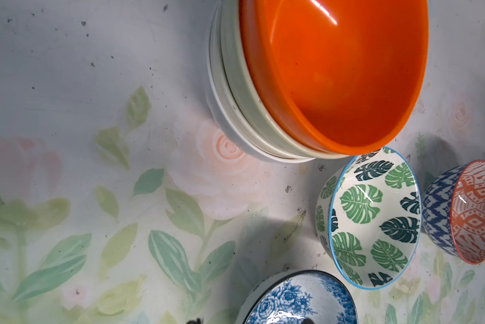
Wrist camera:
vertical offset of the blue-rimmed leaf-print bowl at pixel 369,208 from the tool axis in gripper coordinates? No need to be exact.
down 5 cm
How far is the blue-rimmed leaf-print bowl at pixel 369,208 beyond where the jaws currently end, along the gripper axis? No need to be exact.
approx. 16 cm
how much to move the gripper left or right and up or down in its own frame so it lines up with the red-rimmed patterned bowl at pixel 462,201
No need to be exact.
right 30 cm; down 7 cm
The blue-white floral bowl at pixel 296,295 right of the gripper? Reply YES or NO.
YES
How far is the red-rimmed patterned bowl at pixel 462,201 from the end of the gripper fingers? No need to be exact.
approx. 38 cm
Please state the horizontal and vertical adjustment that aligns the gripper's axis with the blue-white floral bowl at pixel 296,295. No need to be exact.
right 5 cm; down 10 cm
